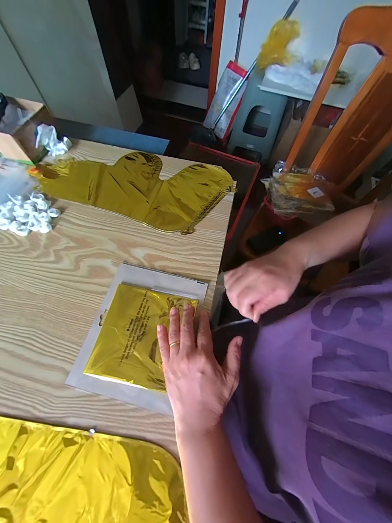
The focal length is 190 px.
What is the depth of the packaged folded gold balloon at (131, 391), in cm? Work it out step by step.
Opposite edges: (157, 270), (119, 401)
True size ≈ 21.5 cm
Size in the image = √((157 - 119)² + (401 - 270)²) = 136 px
Distance = focal length × true size / size in the image = 190 × 21.5 / 136 = 30.0 cm
